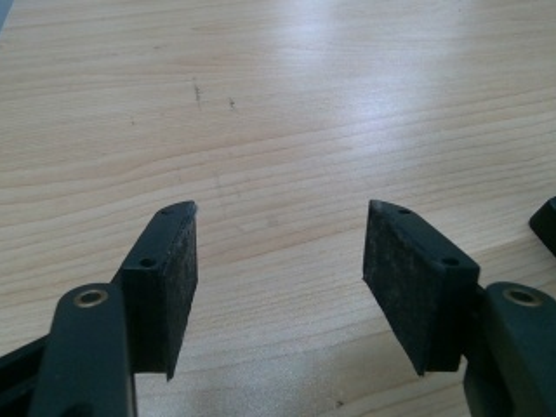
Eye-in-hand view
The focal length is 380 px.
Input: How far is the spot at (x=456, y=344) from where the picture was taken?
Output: about 7.8 cm
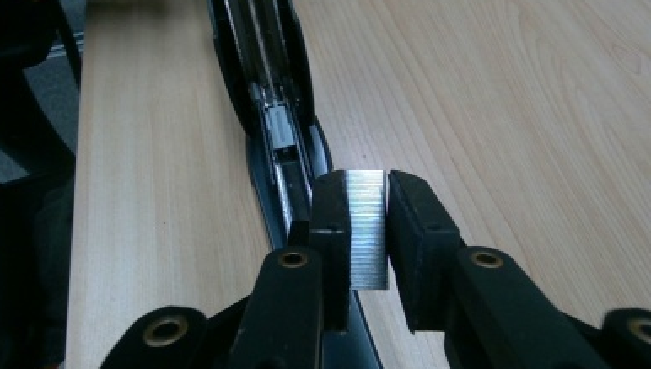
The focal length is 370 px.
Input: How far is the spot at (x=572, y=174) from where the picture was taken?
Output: about 23.2 cm
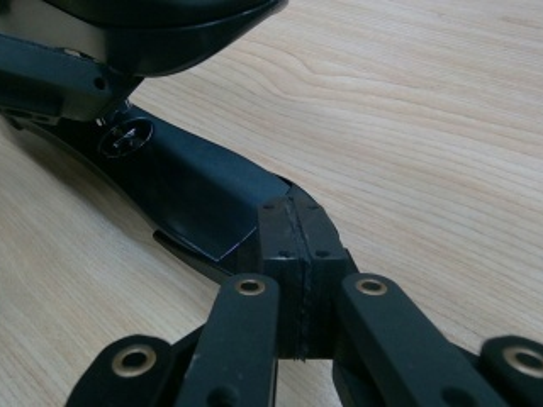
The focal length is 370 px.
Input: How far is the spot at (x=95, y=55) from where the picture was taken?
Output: about 9.1 cm
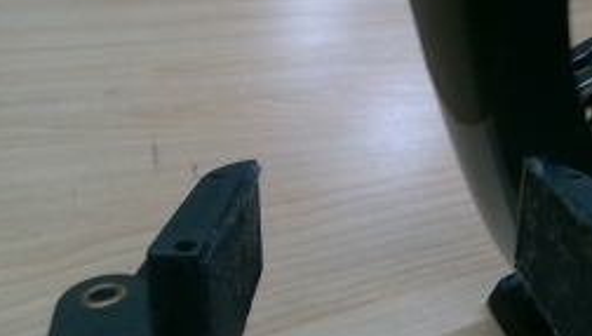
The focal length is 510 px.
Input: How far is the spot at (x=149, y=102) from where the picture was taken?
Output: about 35.0 cm
